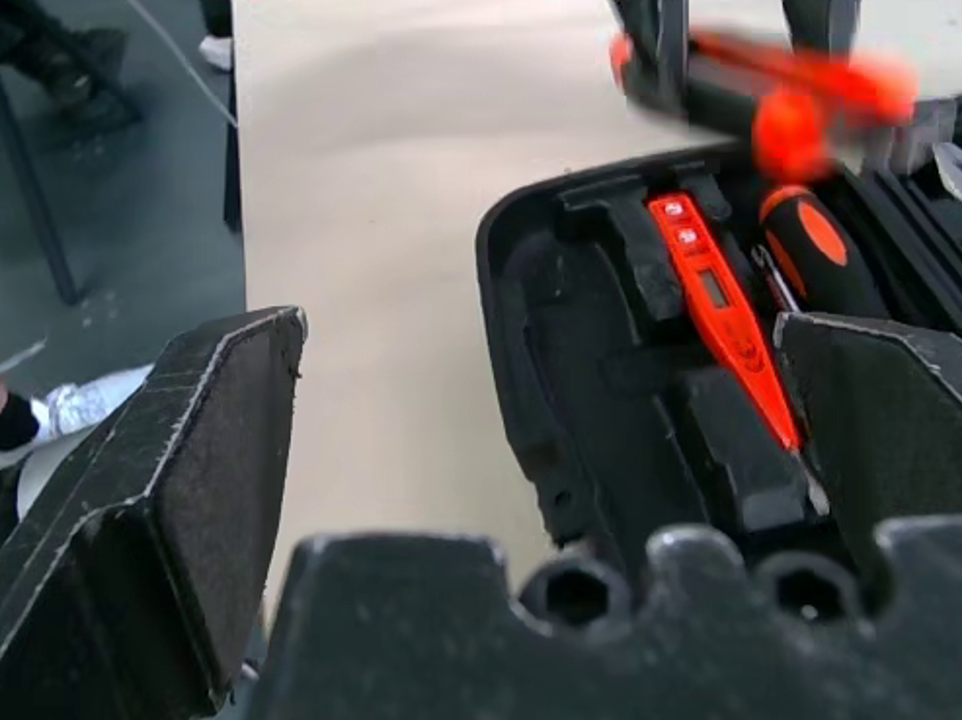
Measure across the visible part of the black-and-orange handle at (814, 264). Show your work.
Real size ≈ 2.5 cm
Edges: (789, 281), (852, 239)
Size in pixels = √((852 - 789)² + (281 - 239)²) = 76 px
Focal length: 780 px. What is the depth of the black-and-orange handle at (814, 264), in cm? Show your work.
Distance = focal length × real size / size in pixels = 780 × 2.5 / 76 = 25.7 cm
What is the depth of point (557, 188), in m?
0.280
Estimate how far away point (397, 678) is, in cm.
4.3
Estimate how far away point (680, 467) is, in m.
0.229
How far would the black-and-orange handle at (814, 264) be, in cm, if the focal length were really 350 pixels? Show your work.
Distance = focal length × real size / size in pixels = 350 × 2.5 / 76 = 11.5 cm
